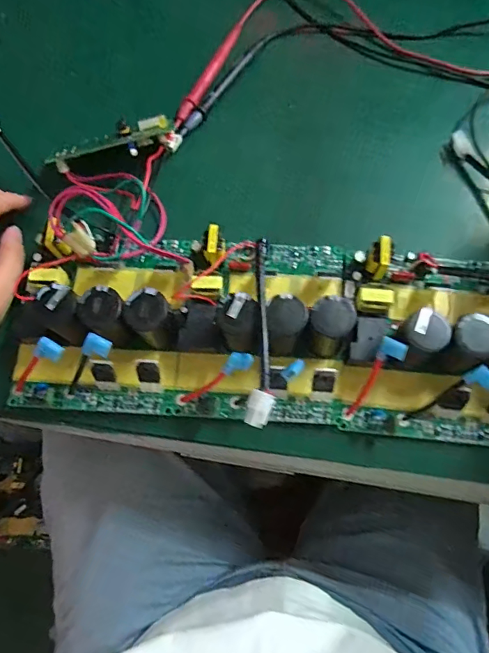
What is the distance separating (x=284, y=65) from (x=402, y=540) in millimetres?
488

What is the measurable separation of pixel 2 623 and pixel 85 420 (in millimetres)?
603

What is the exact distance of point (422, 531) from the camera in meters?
0.499

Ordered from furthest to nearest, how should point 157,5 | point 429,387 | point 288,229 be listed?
point 157,5 → point 288,229 → point 429,387

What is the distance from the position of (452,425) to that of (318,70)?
0.333 meters

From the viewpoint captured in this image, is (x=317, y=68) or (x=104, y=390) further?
(x=317, y=68)

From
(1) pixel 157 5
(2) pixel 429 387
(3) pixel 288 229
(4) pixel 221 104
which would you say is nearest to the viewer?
(2) pixel 429 387

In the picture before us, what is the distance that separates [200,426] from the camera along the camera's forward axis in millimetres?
329

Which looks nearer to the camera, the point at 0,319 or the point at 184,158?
the point at 0,319

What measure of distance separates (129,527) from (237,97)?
1.380 ft

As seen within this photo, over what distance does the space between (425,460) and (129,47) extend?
597 millimetres

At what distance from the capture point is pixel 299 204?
1.496ft

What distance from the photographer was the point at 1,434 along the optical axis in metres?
0.927

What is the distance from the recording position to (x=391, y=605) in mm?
452

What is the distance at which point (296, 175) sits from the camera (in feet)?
1.474

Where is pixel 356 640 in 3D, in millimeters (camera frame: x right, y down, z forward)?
(80, 225, 327)

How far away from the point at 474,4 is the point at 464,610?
0.607m

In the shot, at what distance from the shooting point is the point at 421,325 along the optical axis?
28.9cm

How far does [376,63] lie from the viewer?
16.43 inches

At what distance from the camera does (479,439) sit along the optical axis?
12.54 inches

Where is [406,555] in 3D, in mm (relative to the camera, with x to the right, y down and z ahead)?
(168, 237, 472)

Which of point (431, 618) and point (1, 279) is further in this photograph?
point (431, 618)

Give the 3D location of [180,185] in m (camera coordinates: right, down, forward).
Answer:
(-0.061, -0.133, 0.432)
